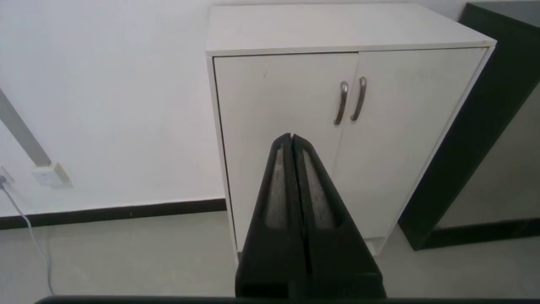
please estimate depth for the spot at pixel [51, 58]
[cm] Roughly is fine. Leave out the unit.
71

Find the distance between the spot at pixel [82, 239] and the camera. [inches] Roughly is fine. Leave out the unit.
43

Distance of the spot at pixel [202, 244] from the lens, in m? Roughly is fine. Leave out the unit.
1.09

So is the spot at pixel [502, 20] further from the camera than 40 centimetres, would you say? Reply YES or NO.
YES

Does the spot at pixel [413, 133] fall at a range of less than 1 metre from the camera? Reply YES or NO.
YES

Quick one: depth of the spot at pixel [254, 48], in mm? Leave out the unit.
447

